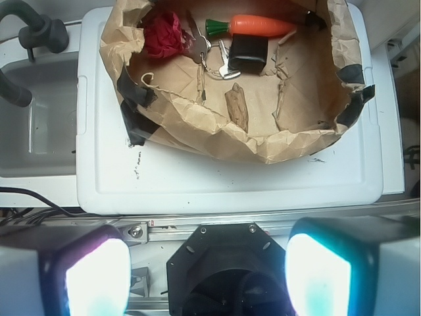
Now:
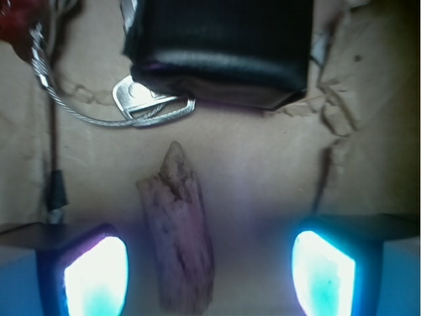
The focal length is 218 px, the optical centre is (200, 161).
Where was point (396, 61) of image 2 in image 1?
[300, 57]
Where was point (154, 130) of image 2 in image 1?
[229, 80]
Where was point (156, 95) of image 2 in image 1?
[230, 70]
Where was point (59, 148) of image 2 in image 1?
[203, 84]
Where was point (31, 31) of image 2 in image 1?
[200, 55]
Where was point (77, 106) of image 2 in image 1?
[209, 74]
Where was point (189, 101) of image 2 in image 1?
[239, 72]
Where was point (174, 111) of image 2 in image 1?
[235, 75]
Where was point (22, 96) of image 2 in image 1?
[194, 71]
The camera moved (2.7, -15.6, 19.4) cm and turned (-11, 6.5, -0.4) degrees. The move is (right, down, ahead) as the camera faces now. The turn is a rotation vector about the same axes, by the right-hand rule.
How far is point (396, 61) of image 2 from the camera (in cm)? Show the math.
In image 1: (300, 57)
Lens distortion: too large to triangulate
Depth ≈ 8.1 cm
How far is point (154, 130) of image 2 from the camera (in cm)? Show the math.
In image 1: (229, 80)
Lens distortion: small
Corrected for the turn = (229, 80) rotated by (11, -6.5, 0.4) degrees = (206, 29)
Disparity in y = 29 - 130 = -101 px
Pixels from centre = 29 - 161 = -132 px
Depth = (focal length × move down - pixels from centre × move ahead) / disparity = (218 × (-15.6) - (-132) × 19.4) / (-101) = (-3400.8 - (-2560.8)) / (-101) = -840 / (-101) = 8.3 cm
